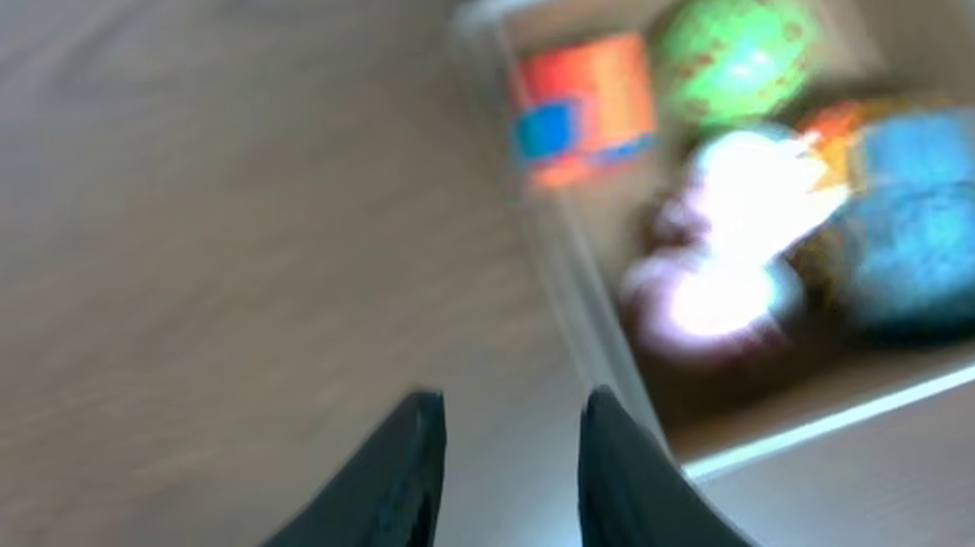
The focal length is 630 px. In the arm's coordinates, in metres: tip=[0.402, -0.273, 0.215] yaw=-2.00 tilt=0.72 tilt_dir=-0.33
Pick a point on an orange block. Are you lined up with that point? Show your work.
Orange block: pixel (583, 103)
Going straight down, the gripper lands at: (535, 382)
Gap right in the image ≈ 0.024 m
Gap up in the image ≈ 0.121 m
Image right, in the arm's axes = (cos(yaw), sin(yaw)) = (cos(-2.00), sin(-2.00)) = (-0.416, -0.909)
Image up, in the arm's axes = (-sin(yaw), cos(yaw)) = (0.909, -0.416)
Move = gap right * image right + gap up * image up = 0.024 * (-0.416, -0.909) + 0.121 * (0.909, -0.416) = (0.100, -0.072) m
Goal = tip + move = (0.402, -0.273) + (0.100, -0.072) = (0.502, -0.345) m
Distance to move = sqrt(0.100^2 + (-0.072)^2) = 0.123 m
Lined up (within 0.02 m)? 0.123 >= 0.02, so no
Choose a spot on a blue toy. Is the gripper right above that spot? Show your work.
Blue toy: pixel (923, 219)
Going straight down, the gripper lands at: (535, 382)
Gap right in the image ≈ 0.149 m
Gap up in the image ≈ 0.062 m
Image right, in the arm's axes = (cos(yaw), sin(yaw)) = (cos(-2.00), sin(-2.00)) = (-0.416, -0.909)
Image up, in the arm's axes = (-sin(yaw), cos(yaw)) = (0.909, -0.416)
Move = gap right * image right + gap up * image up = 0.149 * (-0.416, -0.909) + 0.062 * (0.909, -0.416) = (-0.006, -0.161) m
Goal = tip + move = (0.402, -0.273) + (-0.006, -0.161) = (0.396, -0.434) m
Distance to move = sqrt((-0.006)^2 + (-0.161)^2) = 0.161 m
Lined up (within 0.02 m)? 0.161 >= 0.02, so no
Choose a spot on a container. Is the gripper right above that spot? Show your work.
Container: pixel (786, 420)
Going straight down, the gripper lands at: (535, 382)
Gap right in the image ≈ 0.093 m
Gap up in the image ≈ -0.011 m
Image right, in the arm's axes = (cos(yaw), sin(yaw)) = (cos(-2.00), sin(-2.00)) = (-0.416, -0.909)
Image up, in the arm's axes = (-sin(yaw), cos(yaw)) = (0.909, -0.416)
Move = gap right * image right + gap up * image up = 0.093 * (-0.416, -0.909) + (-0.011) * (0.909, -0.416) = (-0.049, -0.080) m
Goal = tip + move = (0.402, -0.273) + (-0.049, -0.080) = (0.353, -0.353) m
Distance to move = sqrt((-0.049)^2 + (-0.080)^2) = 0.094 m
Lined up (within 0.02 m)? 0.094 >= 0.02, so no
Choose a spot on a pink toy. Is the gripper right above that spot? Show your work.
Pink toy: pixel (726, 238)
Going straight down, the gripper lands at: (535, 382)
Gap right in the image ≈ 0.085 m
Gap up in the image ≈ 0.062 m
Image right, in the arm's axes = (cos(yaw), sin(yaw)) = (cos(-2.00), sin(-2.00)) = (-0.416, -0.909)
Image up, in the arm's axes = (-sin(yaw), cos(yaw)) = (0.909, -0.416)
Move = gap right * image right + gap up * image up = 0.085 * (-0.416, -0.909) + 0.062 * (0.909, -0.416) = (0.021, -0.103) m
Goal = tip + move = (0.402, -0.273) + (0.021, -0.103) = (0.423, -0.376) m
Distance to move = sqrt(0.021^2 + (-0.103)^2) = 0.105 m
Lined up (within 0.02 m)? 0.105 >= 0.02, so no
